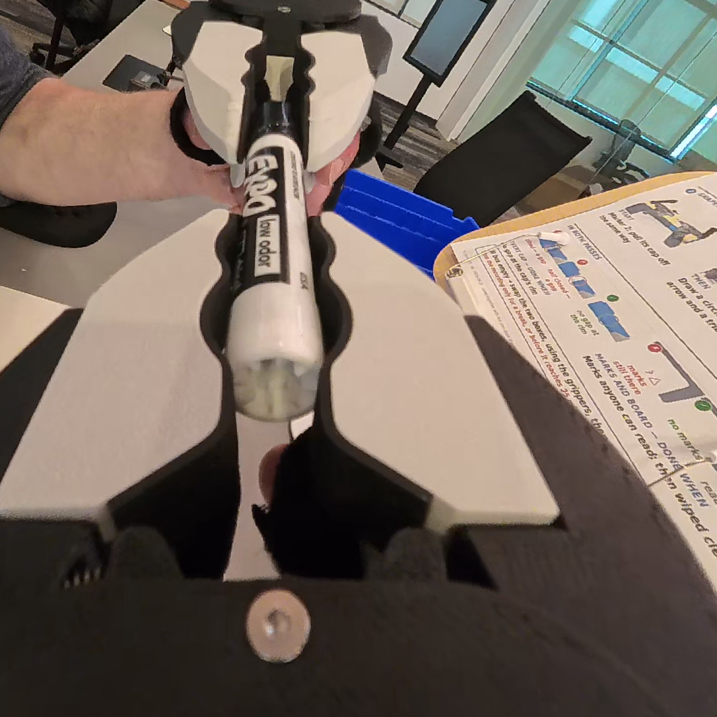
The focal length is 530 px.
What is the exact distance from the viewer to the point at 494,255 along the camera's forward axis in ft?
1.42

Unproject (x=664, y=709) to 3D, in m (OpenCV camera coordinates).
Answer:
(0.026, 0.030, 0.060)

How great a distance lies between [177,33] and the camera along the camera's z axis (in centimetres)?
18.6

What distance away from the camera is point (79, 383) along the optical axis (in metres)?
0.08

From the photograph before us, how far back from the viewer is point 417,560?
0.215ft

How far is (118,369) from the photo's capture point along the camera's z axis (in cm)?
7.9

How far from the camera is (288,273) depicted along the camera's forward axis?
0.328 feet

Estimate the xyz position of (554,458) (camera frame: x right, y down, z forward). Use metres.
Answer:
(0.025, 0.012, 0.079)

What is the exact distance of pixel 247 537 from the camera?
37.8 centimetres

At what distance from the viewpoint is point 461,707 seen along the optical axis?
0.175 ft

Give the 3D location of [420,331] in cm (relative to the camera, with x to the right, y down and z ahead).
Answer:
(1.0, -0.6, 9.5)

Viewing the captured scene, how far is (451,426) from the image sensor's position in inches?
3.17
